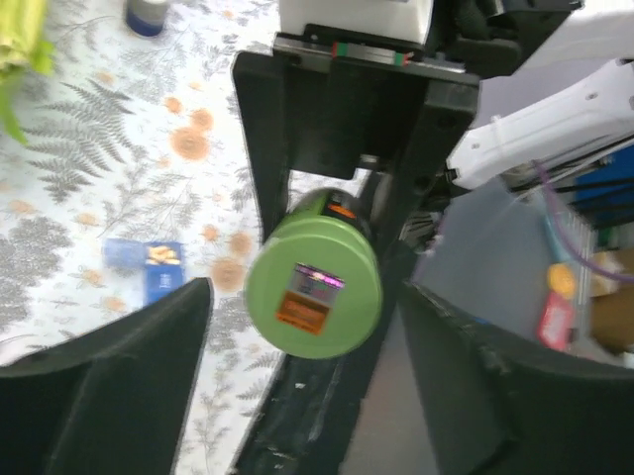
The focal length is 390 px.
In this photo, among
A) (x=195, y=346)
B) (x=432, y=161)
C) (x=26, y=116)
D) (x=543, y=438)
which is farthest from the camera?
(x=26, y=116)

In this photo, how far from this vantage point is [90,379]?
0.223ft

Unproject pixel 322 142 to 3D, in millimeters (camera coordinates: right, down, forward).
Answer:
(7, -53, 209)

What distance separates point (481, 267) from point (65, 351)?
0.711 meters

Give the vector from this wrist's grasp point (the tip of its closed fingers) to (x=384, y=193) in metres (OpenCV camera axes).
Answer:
(0.039, -0.042, 0.044)

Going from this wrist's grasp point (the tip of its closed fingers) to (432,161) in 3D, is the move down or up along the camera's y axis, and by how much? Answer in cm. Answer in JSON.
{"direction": "up", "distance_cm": 5.3}

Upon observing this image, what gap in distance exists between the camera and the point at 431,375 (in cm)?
11.1

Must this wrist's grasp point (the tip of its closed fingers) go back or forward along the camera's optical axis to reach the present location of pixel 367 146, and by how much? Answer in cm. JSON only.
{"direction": "forward", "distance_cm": 5.4}

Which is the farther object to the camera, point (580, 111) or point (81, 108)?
point (81, 108)

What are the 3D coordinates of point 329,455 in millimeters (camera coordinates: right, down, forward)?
(24, 259, 465)

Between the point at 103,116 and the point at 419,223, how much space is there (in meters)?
0.477

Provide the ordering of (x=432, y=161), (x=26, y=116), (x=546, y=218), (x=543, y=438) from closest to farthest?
(x=543, y=438), (x=432, y=161), (x=26, y=116), (x=546, y=218)

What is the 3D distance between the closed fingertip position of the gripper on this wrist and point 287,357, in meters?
0.351

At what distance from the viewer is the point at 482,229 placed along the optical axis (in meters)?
0.723

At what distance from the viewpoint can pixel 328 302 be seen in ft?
0.460

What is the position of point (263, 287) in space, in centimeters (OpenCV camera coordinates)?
(-1.7, 1.7, 14.2)

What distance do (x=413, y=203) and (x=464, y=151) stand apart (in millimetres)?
333

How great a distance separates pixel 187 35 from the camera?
0.527 metres

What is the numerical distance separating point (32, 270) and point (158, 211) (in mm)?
136

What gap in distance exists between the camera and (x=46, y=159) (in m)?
0.404

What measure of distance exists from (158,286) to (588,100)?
0.471 m

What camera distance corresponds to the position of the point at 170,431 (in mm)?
107

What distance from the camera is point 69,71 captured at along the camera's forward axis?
1.441 ft

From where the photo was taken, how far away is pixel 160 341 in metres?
0.100

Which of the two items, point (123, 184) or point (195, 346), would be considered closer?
point (195, 346)

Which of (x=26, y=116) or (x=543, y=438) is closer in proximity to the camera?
(x=543, y=438)
